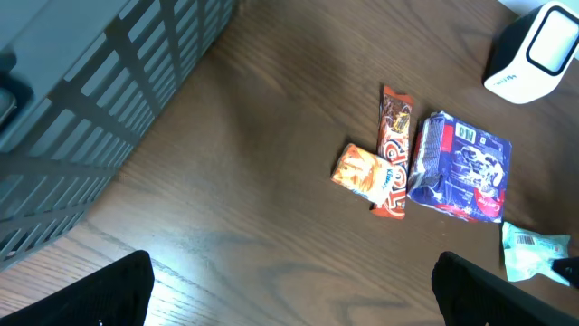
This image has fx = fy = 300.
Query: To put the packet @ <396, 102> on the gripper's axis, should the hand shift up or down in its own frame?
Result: Down
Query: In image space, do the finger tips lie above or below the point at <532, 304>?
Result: Above
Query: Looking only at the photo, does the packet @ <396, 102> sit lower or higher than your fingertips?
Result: Higher
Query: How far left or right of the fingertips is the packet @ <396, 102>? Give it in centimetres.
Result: Right: 14.6 centimetres
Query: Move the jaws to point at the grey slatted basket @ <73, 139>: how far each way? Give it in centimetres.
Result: Left: 13.0 centimetres, up: 0.9 centimetres
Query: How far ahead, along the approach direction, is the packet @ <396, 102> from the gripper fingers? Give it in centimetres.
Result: 33.5 centimetres
